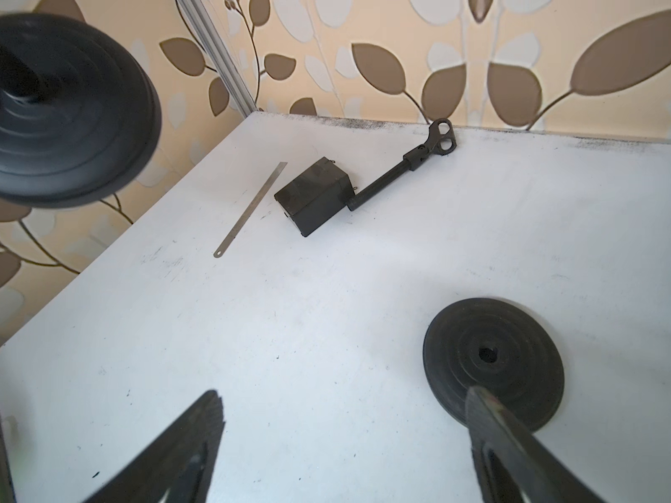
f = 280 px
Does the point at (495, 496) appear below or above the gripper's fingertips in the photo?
The point at (495, 496) appears below the gripper's fingertips in the photo.
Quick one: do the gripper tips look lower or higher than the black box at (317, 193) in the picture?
The gripper tips are lower in the picture.
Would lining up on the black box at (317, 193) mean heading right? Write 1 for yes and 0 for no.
0
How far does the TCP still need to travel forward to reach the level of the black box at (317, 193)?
33 centimeters or so.
